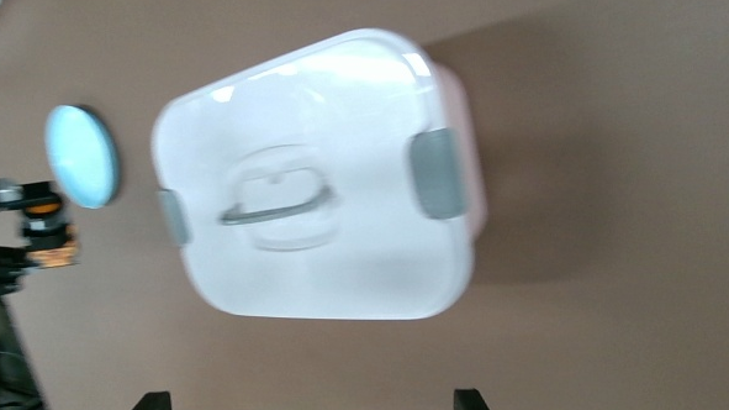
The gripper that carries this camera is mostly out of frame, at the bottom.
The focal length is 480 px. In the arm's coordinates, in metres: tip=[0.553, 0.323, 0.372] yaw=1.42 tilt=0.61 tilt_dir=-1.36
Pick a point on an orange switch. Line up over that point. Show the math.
Orange switch: pixel (49, 227)
Where the gripper would land: (539, 184)
Offset right in the image ≈ -0.361 m
Offset up in the image ≈ -0.028 m
Image right, in the arm's axes = (cos(yaw), sin(yaw)) = (cos(1.42), sin(1.42)) = (0.150, 0.989)
Image up, in the arm's axes = (-sin(yaw), cos(yaw)) = (-0.989, 0.150)
Move = offset right * image right + offset up * image up = -0.361 * (0.150, 0.989) + (-0.028) * (-0.989, 0.150) = (-0.026, -0.361) m
Target = tip + move = (0.553, 0.323) + (-0.026, -0.361) = (0.527, -0.038) m
Distance to move = sqrt((-0.026)^2 + (-0.361)^2) = 0.362 m
Lined up to begin with (within 0.02 m)? 0.362 >= 0.02, so no
